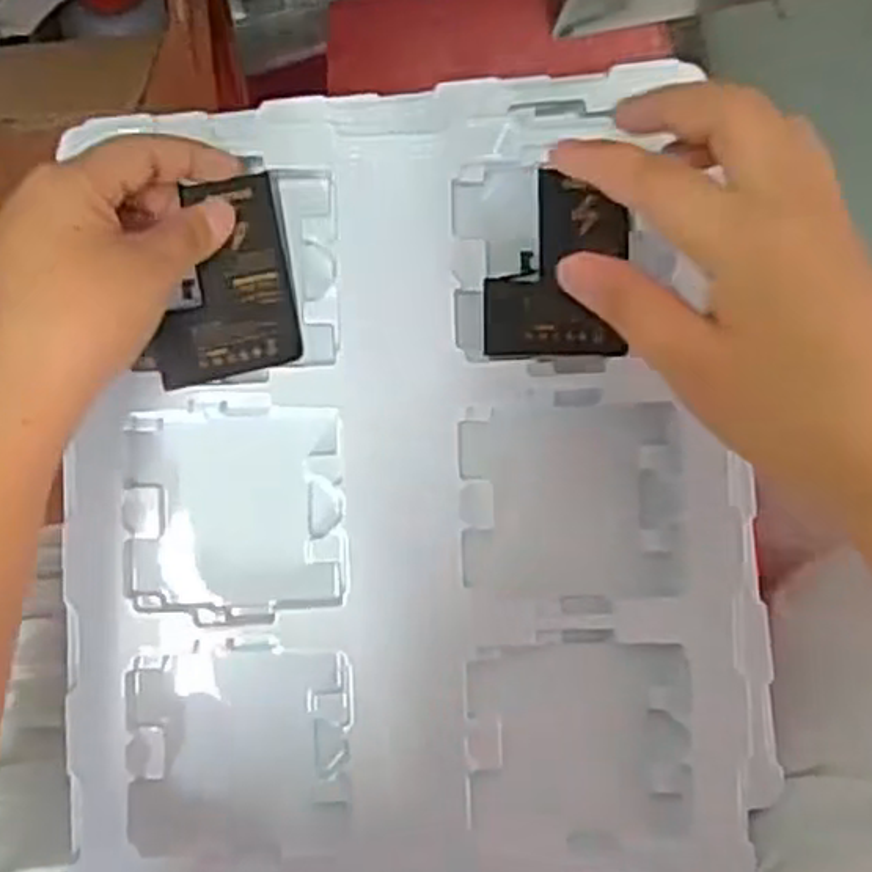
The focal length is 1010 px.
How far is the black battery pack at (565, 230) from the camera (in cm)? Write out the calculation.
Endpoints: (544, 167), (544, 358)
Actual span ≈ 7.9 cm
Apparent span = 358 − 167 = 191 px
Depth = focal length × actual span / apparent span = 1010 × 7.9 / 191 = 41.8 cm
